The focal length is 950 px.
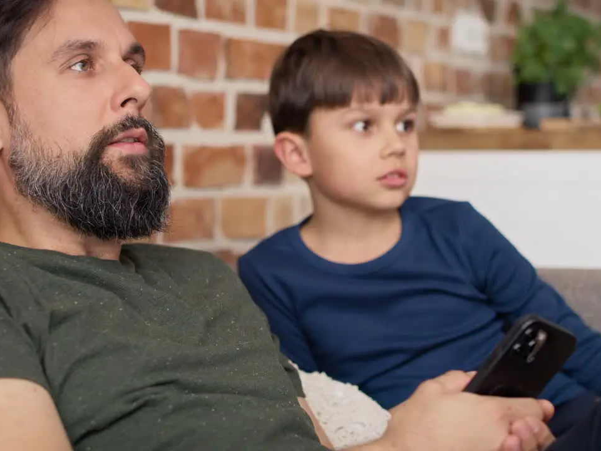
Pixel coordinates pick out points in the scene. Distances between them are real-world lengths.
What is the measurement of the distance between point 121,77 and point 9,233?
0.23 metres

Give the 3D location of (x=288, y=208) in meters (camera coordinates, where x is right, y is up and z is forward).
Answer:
(-0.03, 0.04, 2.12)

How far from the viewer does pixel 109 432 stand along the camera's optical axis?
957 mm

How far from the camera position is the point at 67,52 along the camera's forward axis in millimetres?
1129

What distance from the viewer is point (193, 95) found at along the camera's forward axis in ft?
6.03

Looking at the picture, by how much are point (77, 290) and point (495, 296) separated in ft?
2.56

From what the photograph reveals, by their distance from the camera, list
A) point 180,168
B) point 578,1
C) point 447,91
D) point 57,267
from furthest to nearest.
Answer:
point 578,1
point 447,91
point 180,168
point 57,267

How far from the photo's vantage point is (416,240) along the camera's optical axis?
5.27ft

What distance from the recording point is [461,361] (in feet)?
5.00

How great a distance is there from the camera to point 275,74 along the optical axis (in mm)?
1692

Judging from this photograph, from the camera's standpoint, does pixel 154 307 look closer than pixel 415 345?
Yes

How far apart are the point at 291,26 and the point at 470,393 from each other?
1109 mm

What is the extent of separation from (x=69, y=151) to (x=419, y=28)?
163cm

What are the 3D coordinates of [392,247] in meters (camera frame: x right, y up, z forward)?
(0.16, -0.04, 1.59)

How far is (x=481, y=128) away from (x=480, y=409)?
1.30 meters

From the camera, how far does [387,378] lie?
5.02ft

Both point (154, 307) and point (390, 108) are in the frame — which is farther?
point (390, 108)

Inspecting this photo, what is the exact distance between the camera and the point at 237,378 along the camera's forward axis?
107cm

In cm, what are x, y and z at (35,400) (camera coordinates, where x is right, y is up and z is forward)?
(-25, -16, 89)

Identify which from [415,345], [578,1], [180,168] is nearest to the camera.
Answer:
[415,345]

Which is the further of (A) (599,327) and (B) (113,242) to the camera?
(A) (599,327)

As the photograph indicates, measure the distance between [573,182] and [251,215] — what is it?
81 centimetres

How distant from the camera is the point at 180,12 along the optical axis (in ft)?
5.89
